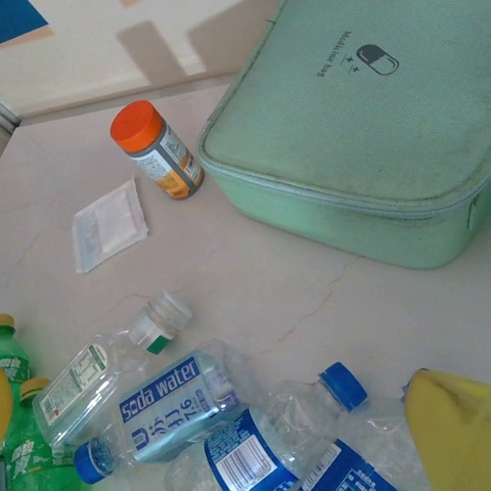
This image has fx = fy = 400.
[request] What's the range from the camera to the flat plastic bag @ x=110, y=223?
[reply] Looking through the camera, the flat plastic bag @ x=110, y=223 is about 49.6 cm away.
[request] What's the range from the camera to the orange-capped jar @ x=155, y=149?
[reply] Looking through the camera, the orange-capped jar @ x=155, y=149 is about 39.4 cm away.
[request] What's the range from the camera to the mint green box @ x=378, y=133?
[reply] Looking through the camera, the mint green box @ x=378, y=133 is about 27.5 cm away.
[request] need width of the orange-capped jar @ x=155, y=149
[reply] The real-world width of the orange-capped jar @ x=155, y=149 is close to 4.7 cm.
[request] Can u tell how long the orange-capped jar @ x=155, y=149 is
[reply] Based on the photo, the length of the orange-capped jar @ x=155, y=149 is estimated at 11.6 cm.
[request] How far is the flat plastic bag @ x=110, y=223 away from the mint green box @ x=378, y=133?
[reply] The vector from the flat plastic bag @ x=110, y=223 to the mint green box @ x=378, y=133 has a length of 32.6 cm.
